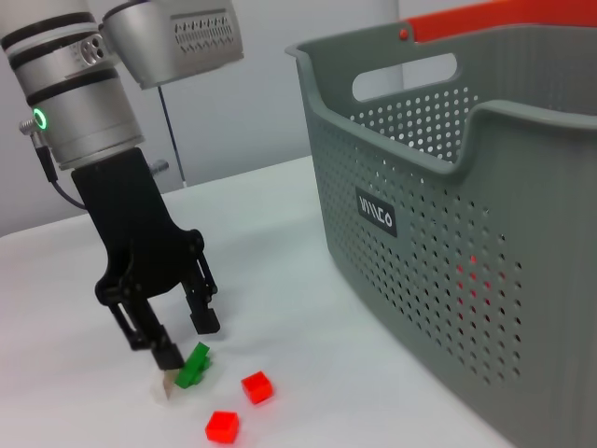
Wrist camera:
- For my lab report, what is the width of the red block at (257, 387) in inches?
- 0.7in.
